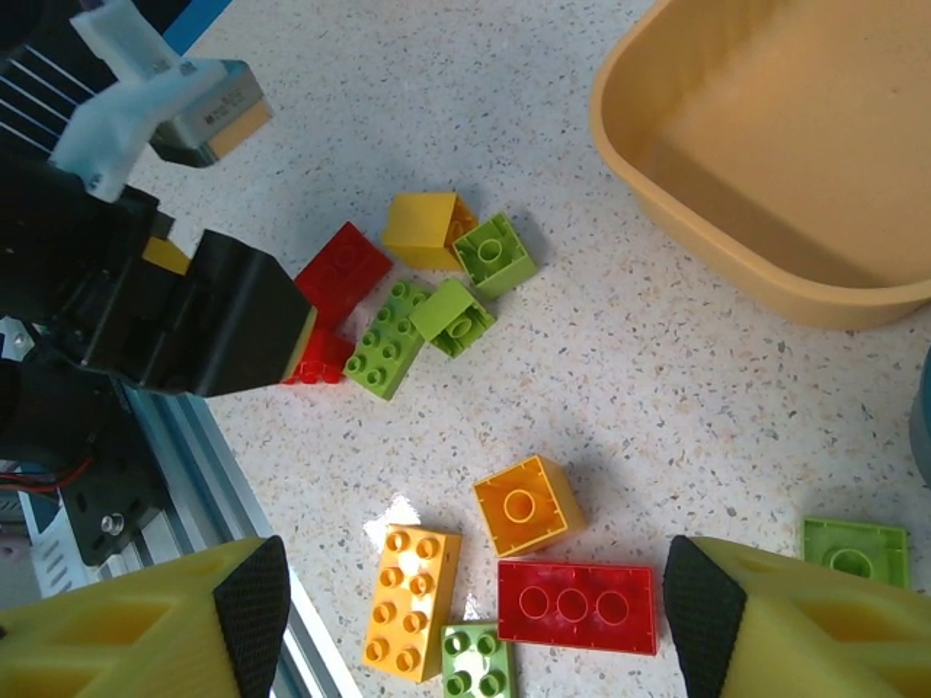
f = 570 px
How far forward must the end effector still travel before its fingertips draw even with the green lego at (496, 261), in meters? Roughly 0.212 m
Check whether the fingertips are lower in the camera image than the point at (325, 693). Nope
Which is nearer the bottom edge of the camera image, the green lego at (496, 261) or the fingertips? The fingertips
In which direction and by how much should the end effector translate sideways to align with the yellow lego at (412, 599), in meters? 0.027 m to the left
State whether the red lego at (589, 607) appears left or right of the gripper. Right
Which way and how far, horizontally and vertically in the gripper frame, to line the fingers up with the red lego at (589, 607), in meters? 0.047 m to the right and 0.119 m down
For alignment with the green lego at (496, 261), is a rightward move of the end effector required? Yep
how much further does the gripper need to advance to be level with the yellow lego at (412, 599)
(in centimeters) Roughly 11.4 cm
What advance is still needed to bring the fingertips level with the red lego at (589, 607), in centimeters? Roughly 9.1 cm
